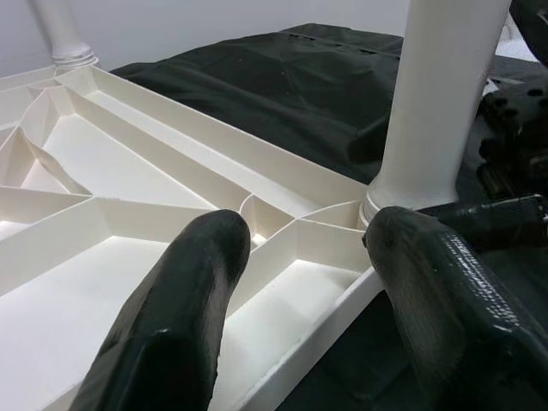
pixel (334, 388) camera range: 13.6 cm
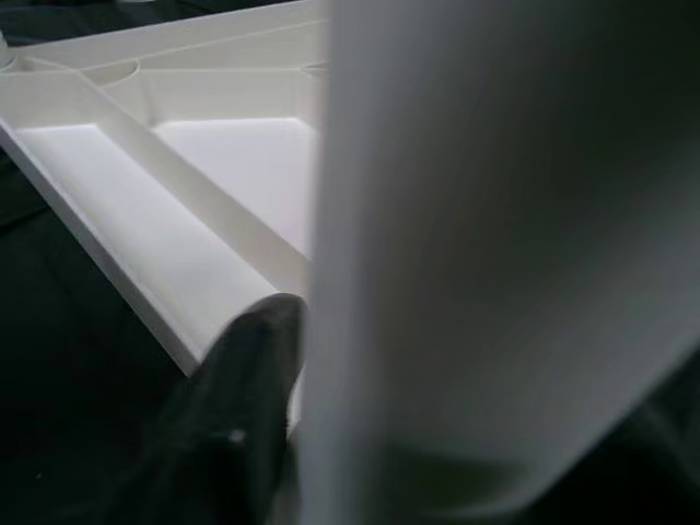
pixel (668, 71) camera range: 11.3 cm
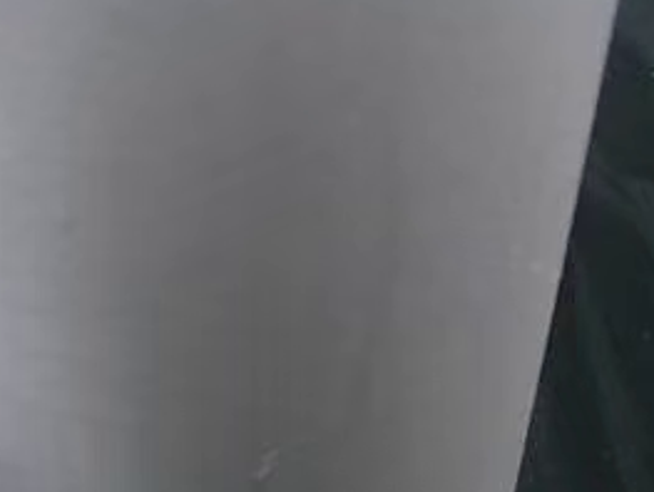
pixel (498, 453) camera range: 6.5 cm
